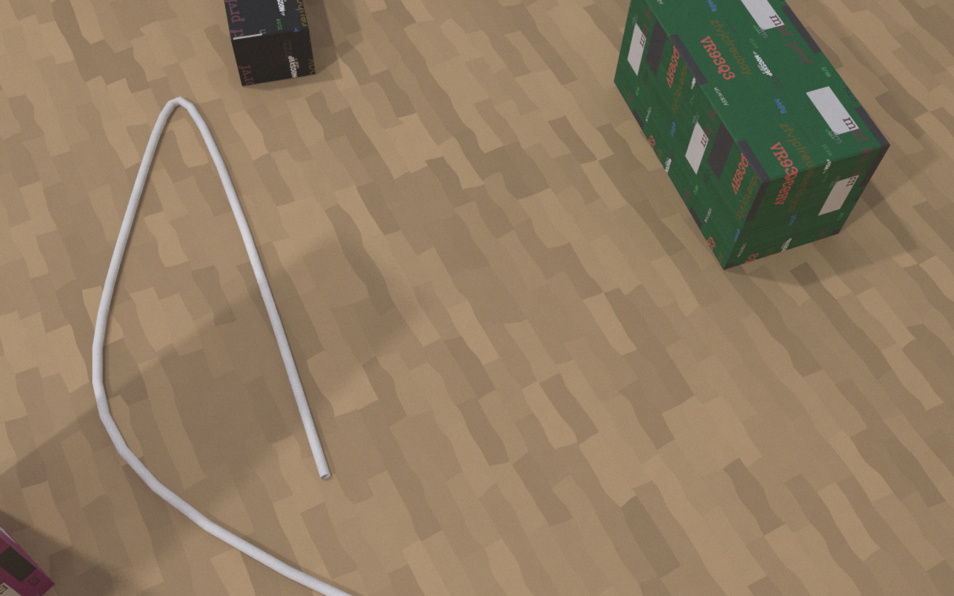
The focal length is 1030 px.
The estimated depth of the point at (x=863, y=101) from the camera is 593 mm.
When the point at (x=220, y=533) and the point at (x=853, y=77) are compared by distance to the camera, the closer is the point at (x=220, y=533).
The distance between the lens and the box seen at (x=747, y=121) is 484 mm.
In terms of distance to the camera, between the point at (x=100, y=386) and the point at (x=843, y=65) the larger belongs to the point at (x=843, y=65).
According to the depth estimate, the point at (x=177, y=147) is 561 mm from the camera.
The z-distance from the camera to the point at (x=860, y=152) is 477 mm.
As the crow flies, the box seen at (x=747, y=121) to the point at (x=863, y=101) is 148 mm.
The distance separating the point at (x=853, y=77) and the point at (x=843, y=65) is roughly 10 mm.
